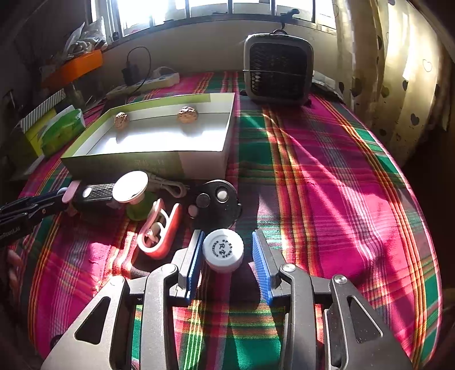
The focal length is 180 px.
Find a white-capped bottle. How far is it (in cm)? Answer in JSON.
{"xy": [223, 248], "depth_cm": 10.7}
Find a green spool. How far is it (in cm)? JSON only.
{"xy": [134, 188], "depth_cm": 12.7}
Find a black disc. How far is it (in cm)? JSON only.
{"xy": [216, 205], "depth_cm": 12.7}
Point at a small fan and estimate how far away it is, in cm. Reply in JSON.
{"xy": [277, 68], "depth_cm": 22.4}
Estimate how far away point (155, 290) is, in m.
0.06
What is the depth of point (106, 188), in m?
0.14
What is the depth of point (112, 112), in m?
0.26
